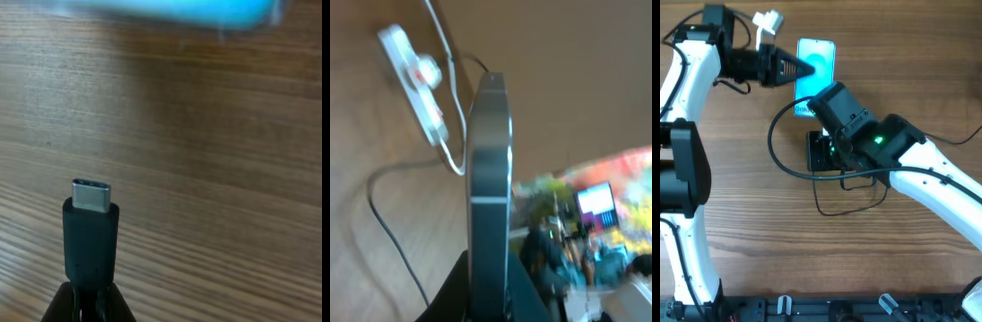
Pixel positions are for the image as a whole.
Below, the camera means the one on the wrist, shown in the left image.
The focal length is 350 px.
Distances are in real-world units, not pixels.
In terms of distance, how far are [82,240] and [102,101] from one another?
196 millimetres

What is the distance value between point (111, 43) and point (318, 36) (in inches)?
5.30

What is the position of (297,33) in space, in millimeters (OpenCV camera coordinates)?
(82, -79, 238)

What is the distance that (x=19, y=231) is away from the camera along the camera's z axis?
0.937 ft

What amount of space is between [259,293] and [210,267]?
35 mm

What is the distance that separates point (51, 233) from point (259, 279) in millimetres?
162

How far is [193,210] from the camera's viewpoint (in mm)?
256

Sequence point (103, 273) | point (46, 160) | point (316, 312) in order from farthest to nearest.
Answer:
point (46, 160) → point (316, 312) → point (103, 273)

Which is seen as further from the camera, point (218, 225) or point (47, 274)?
point (47, 274)

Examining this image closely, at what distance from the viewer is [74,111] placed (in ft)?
0.88

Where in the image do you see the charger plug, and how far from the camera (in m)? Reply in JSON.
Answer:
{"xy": [92, 231], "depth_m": 0.080}

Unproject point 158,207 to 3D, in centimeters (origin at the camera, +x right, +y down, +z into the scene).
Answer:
(-0.3, 3.5, 26.1)

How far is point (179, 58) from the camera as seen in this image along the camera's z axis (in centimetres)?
25.1

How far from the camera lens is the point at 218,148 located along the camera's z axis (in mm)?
250

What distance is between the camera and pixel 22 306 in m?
0.29

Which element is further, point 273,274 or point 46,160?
point 46,160

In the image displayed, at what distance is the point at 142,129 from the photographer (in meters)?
0.26

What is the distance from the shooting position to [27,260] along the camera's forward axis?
28.6 cm
